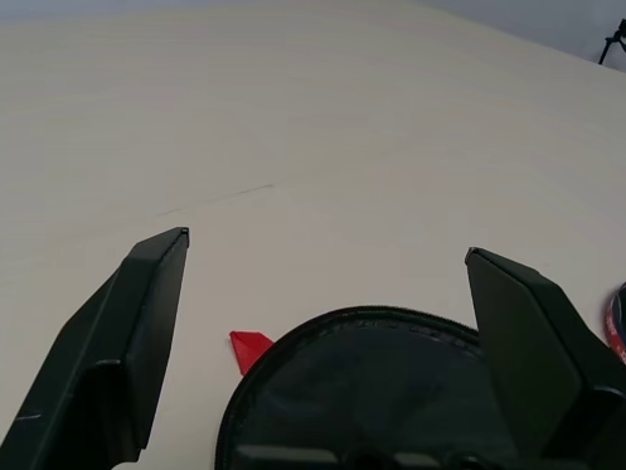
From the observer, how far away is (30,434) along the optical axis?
0.209ft

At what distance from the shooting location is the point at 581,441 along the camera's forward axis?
0.085m

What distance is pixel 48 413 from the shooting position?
0.066m

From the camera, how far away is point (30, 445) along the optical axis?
0.062 m
